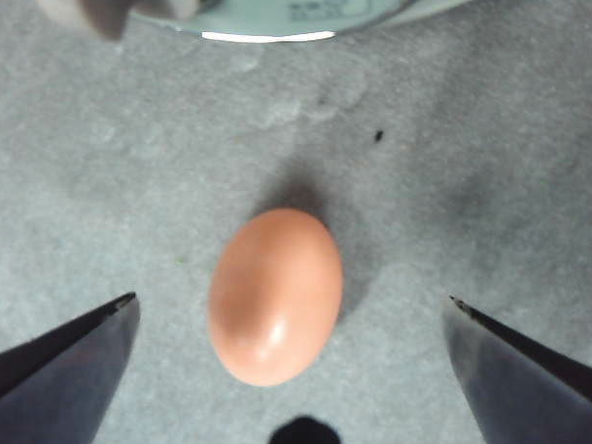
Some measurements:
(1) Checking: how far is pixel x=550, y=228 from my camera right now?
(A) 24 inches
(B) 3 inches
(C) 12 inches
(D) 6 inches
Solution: D
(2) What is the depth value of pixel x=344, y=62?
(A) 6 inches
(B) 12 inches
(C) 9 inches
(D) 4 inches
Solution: A
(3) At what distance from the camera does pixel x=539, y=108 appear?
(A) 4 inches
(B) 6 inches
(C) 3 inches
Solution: B
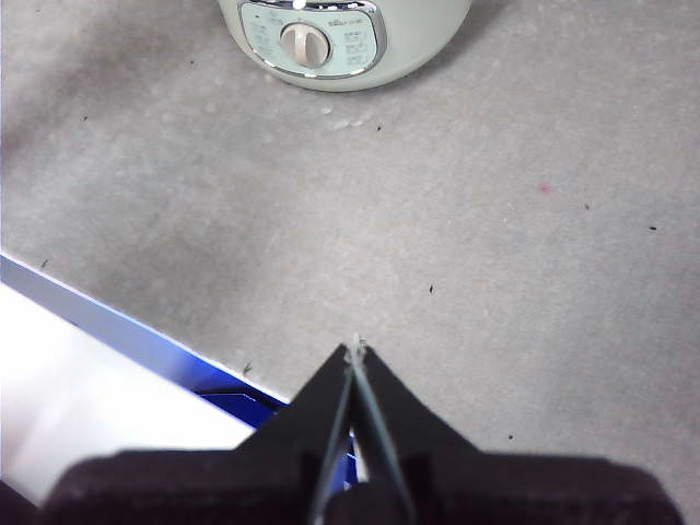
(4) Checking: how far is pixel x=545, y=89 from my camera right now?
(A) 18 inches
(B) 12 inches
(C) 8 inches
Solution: A
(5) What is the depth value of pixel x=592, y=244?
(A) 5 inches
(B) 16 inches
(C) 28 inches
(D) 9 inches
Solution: B
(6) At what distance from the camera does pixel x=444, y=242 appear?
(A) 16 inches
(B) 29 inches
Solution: A
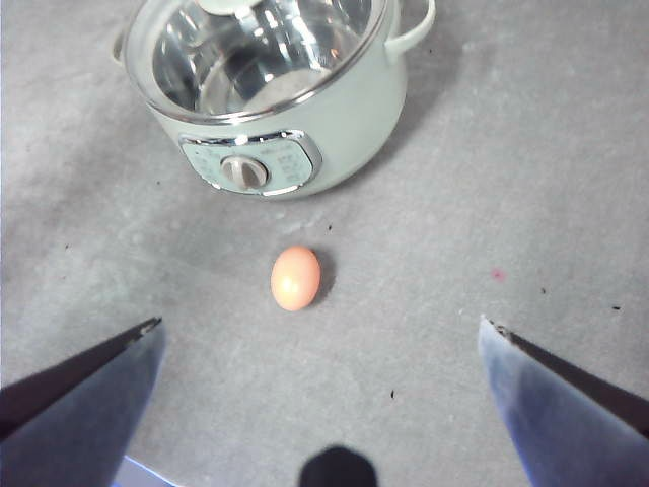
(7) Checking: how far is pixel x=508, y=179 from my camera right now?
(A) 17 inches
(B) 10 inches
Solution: A
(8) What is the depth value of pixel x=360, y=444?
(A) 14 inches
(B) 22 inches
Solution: A
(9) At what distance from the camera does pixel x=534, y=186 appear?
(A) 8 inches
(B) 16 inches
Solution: B
